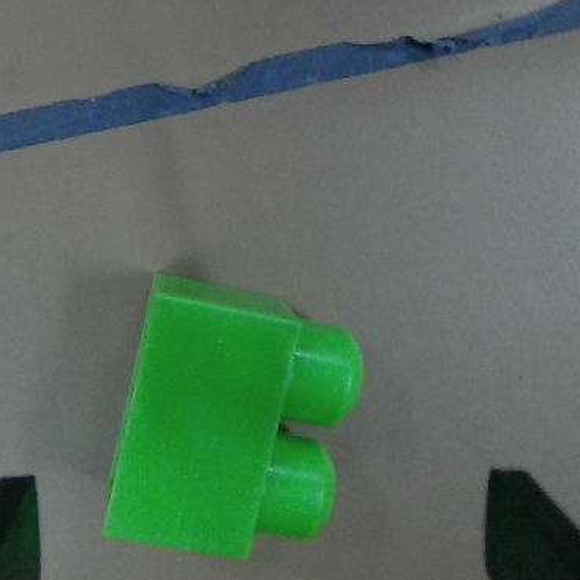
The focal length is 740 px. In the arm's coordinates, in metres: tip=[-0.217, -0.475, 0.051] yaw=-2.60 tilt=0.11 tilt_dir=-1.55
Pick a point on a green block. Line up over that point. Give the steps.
Green block: at (209, 476)
Going straight down, the gripper lands at: (248, 459)
Gap right in the image ~ -0.009 m
Gap up in the image ~ -0.004 m
Image right, in the arm's axes = (cos(yaw), sin(yaw)) = (cos(-2.60), sin(-2.60)) = (-0.857, -0.516)
Image up, in the arm's axes = (-sin(yaw), cos(yaw)) = (0.516, -0.857)
Move = gap right * image right + gap up * image up = -0.009 * (-0.857, -0.516) + (-0.004) * (0.516, -0.857) = (0.006, 0.008) m
Goal = tip + move = (-0.217, -0.475) + (0.006, 0.008) = (-0.211, -0.467) m
Distance to move = sqrt(0.006**2 + 0.008**2) = 0.010 m
Already lined up (within 0.02 m)? 0.010 < 0.02, so yes
